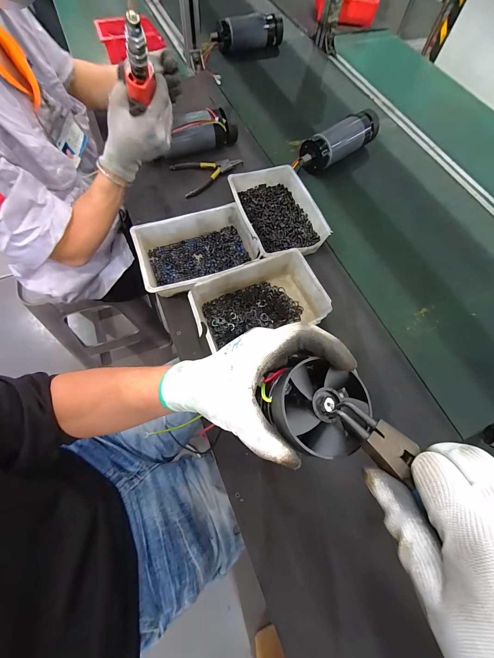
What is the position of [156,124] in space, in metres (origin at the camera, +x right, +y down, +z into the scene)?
(-0.131, -0.295, 0.390)

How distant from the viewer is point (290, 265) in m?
0.484

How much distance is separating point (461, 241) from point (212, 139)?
1.999 feet

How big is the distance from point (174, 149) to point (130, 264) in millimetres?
292

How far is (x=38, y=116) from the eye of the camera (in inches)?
18.52

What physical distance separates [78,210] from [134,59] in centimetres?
24.0

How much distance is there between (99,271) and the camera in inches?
25.71

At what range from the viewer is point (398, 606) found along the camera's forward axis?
1.032ft

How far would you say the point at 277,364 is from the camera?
243 millimetres

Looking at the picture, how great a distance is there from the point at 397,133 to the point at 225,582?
5.398 feet

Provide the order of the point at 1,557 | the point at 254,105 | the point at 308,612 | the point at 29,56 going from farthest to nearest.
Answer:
the point at 254,105
the point at 29,56
the point at 308,612
the point at 1,557

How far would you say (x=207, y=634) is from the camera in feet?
3.105

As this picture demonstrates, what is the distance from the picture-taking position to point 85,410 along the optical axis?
0.314 m

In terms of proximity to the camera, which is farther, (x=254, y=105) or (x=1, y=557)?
(x=254, y=105)

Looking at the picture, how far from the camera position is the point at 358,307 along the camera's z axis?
507 millimetres

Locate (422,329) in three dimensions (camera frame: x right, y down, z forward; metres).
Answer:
(0.316, 0.000, 0.487)

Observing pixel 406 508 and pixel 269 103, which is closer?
pixel 406 508

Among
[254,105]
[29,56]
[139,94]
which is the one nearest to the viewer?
[139,94]

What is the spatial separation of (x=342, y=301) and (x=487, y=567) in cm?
44.4

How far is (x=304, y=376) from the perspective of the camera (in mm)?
199

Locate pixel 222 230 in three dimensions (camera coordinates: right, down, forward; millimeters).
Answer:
(-49, -198, 544)

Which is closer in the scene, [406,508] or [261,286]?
[406,508]

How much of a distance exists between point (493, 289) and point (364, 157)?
0.432 metres
